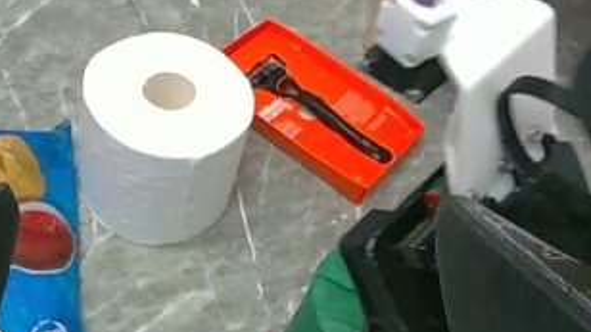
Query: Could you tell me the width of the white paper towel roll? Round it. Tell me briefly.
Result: It's about 11 cm across.
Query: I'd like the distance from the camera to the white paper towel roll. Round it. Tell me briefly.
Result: 47 cm.
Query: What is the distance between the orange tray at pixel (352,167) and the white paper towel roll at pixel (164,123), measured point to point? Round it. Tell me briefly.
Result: About 19 cm.
